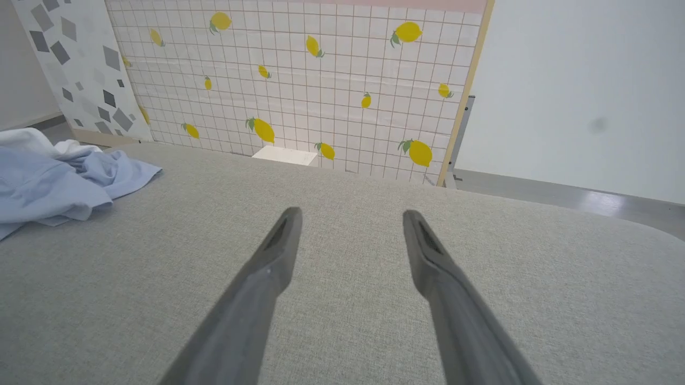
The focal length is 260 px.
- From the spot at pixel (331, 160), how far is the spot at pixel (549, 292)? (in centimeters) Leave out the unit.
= 83.4
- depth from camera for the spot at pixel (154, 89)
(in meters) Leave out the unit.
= 1.051
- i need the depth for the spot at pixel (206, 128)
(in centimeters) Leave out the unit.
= 109.5
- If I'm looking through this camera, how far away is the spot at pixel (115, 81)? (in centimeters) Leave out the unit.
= 106.7
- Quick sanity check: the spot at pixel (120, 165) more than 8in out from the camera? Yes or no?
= yes
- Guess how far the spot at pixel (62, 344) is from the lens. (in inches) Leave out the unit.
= 8.0
